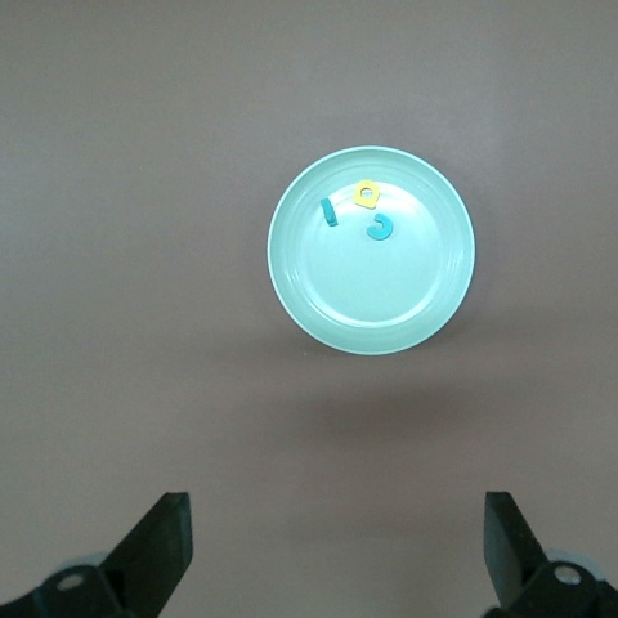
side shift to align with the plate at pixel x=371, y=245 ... right: 1 cm
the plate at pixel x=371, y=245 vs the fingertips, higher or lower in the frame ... higher
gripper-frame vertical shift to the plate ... up: 10 cm
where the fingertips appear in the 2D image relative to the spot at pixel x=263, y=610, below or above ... above
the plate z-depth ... 49 cm
